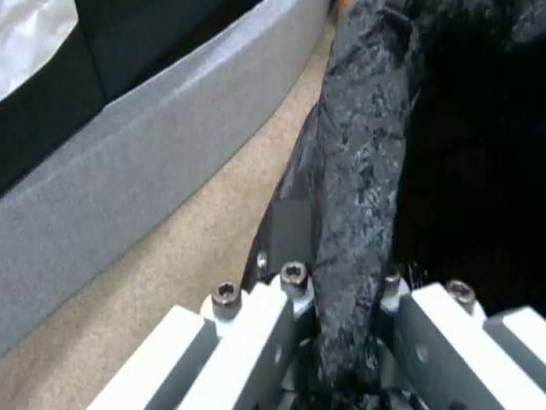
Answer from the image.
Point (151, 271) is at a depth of 55.1cm.
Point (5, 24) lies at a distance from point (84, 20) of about 12.6cm.
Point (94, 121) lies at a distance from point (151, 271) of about 19.4cm.
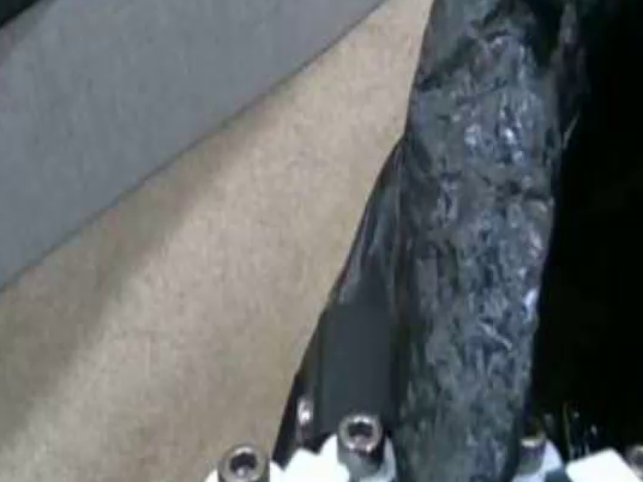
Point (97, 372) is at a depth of 47.7cm.
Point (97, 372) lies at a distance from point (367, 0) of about 44.5cm.
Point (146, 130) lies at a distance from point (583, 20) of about 47.1cm.
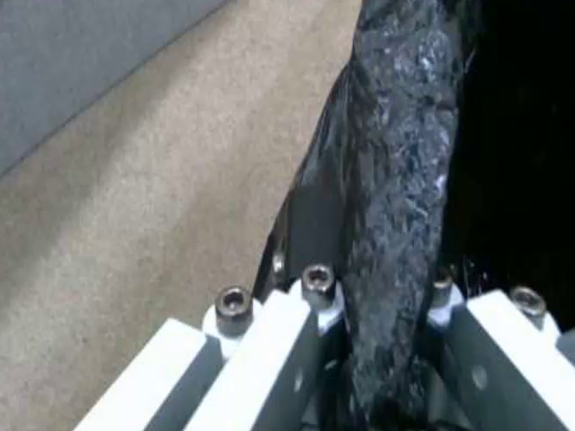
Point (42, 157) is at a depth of 50.7cm.
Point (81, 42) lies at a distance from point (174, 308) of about 25.3cm.
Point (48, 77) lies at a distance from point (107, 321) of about 21.6cm.
